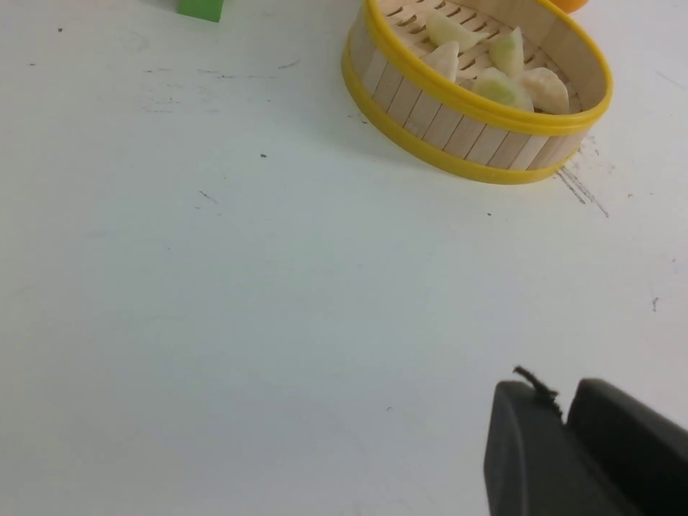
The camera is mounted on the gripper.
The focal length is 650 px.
I'd like the distance from the camera to the steamer at (x=471, y=137).
A) 49.2 centimeters
B) 17.1 centimeters
C) 29.0 centimeters
Answer: A
Which is closest to the camera between the spot at (x=603, y=213) and the spot at (x=503, y=469)?
A) the spot at (x=503, y=469)
B) the spot at (x=603, y=213)
Answer: A
Which one is closer up, the spot at (x=345, y=413) or the spot at (x=509, y=121)?
A) the spot at (x=509, y=121)
B) the spot at (x=345, y=413)
Answer: B
Looking at this photo, is the spot at (x=573, y=279) or the spot at (x=106, y=367) farther from where the picture was taken?
A) the spot at (x=573, y=279)
B) the spot at (x=106, y=367)
Answer: A
